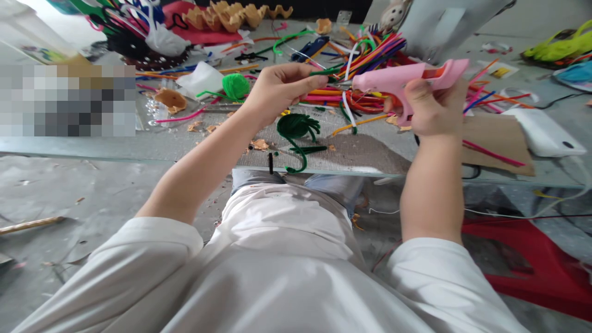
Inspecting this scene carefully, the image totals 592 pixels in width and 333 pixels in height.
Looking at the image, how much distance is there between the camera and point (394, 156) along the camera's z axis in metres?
0.285

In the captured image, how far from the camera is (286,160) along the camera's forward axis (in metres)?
0.270

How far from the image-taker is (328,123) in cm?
31.7

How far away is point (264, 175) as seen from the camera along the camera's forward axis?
0.538 m

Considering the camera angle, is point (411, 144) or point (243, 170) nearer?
point (411, 144)

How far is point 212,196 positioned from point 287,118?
1.112 meters

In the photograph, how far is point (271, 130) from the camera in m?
0.303

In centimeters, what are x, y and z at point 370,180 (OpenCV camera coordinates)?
(68.2, 13.7, 123.0)

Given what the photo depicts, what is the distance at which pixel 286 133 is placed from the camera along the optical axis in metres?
0.248

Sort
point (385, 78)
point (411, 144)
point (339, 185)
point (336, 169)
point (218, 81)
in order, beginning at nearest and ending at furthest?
point (385, 78), point (336, 169), point (411, 144), point (218, 81), point (339, 185)

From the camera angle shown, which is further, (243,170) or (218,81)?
(243,170)

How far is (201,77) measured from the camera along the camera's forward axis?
1.125ft

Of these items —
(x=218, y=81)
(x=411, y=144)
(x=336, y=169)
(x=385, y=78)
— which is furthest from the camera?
(x=218, y=81)

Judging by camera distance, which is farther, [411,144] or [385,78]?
[411,144]

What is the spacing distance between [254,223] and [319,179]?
31.6 cm

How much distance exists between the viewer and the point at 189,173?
0.668 ft

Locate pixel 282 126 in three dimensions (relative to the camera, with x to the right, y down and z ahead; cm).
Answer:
(-1.1, -9.2, 24.6)

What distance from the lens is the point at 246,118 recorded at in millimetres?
198

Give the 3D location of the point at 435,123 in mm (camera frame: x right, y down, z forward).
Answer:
(182, -72, 181)

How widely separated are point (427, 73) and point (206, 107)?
14.51 inches

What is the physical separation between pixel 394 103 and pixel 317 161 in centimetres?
15.7

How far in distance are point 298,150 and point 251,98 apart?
12.4 cm

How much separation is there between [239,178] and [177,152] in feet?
0.880
